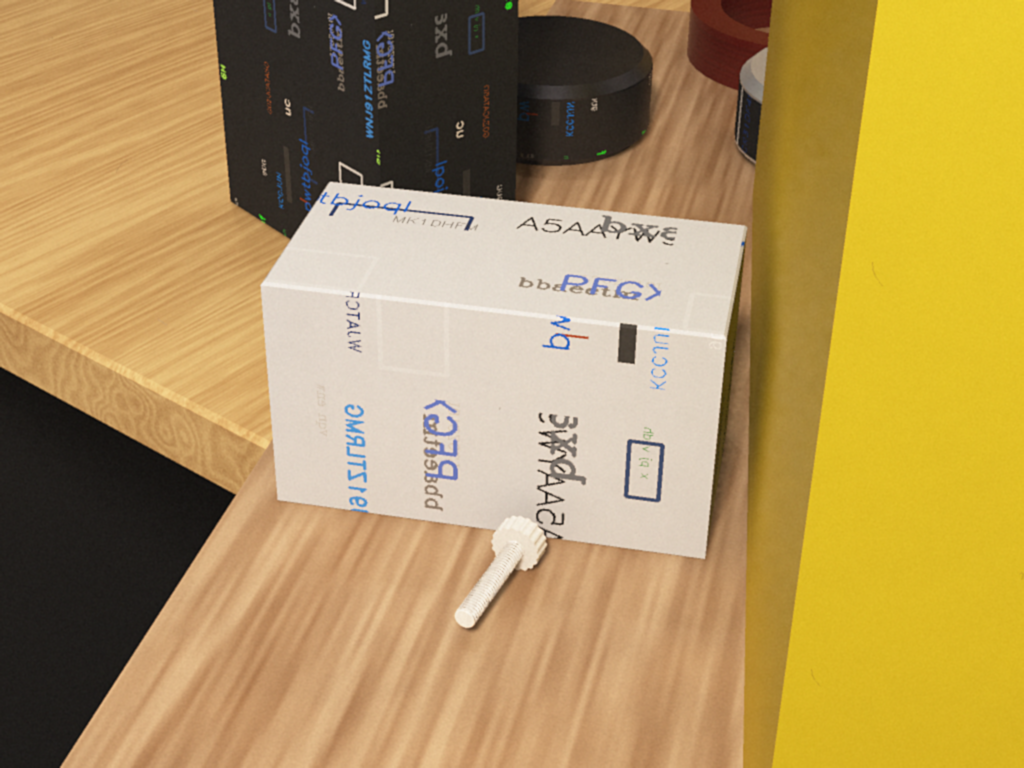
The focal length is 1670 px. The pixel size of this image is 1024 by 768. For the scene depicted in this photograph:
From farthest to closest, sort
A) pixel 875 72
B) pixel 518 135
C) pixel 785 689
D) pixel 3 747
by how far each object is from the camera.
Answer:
1. pixel 3 747
2. pixel 518 135
3. pixel 785 689
4. pixel 875 72

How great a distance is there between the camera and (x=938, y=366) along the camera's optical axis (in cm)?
25.9

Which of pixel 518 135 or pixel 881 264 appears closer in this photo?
pixel 881 264

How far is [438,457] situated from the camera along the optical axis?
0.472 m

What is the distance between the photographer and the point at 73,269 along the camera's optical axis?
60.8 centimetres

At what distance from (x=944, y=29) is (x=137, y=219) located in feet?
1.505

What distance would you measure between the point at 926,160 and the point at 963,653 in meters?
0.094

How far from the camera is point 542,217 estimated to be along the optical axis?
486mm

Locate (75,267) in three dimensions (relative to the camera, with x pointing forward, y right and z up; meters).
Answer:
(0.610, -0.159, 0.042)

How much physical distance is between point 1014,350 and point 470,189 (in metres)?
0.358

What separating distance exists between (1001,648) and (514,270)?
205mm

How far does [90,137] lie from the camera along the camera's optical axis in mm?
702

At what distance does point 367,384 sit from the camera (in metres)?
0.463

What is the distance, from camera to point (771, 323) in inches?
17.37

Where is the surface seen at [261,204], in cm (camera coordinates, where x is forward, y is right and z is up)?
(63.3, -9.5, 6.8)

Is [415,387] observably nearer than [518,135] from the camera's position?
Yes

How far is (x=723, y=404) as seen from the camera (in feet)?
1.536
